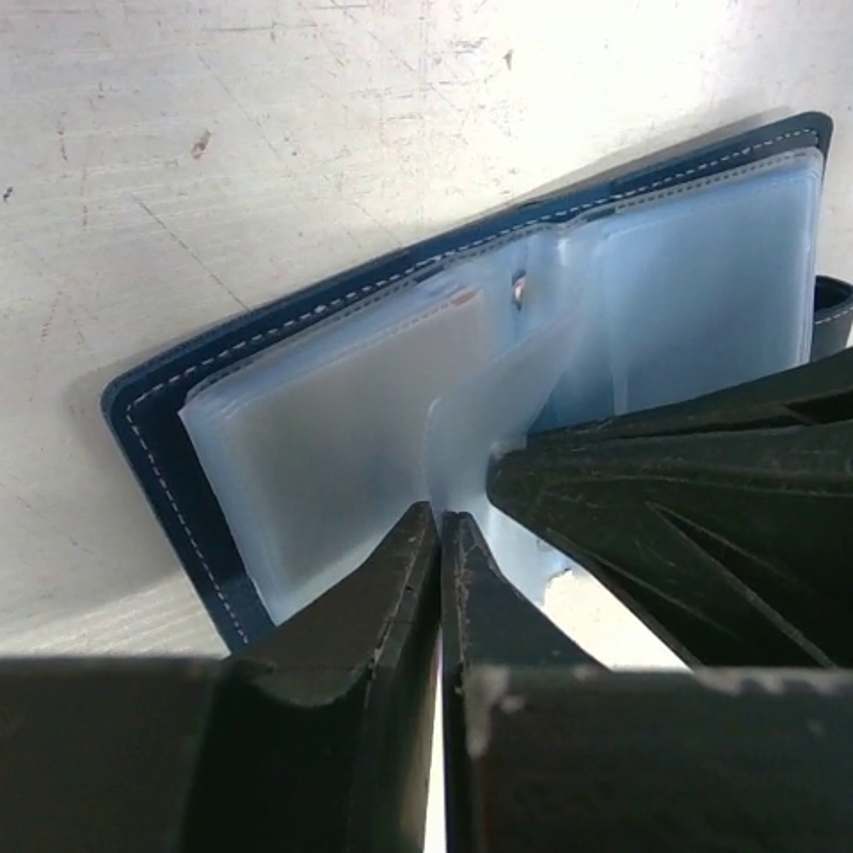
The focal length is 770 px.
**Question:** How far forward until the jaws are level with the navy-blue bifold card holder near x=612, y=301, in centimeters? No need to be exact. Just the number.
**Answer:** 4

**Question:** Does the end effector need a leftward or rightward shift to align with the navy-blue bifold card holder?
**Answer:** right

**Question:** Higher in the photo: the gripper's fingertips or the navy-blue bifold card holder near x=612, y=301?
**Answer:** the navy-blue bifold card holder near x=612, y=301

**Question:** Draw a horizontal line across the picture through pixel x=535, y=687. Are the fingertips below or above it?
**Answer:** above

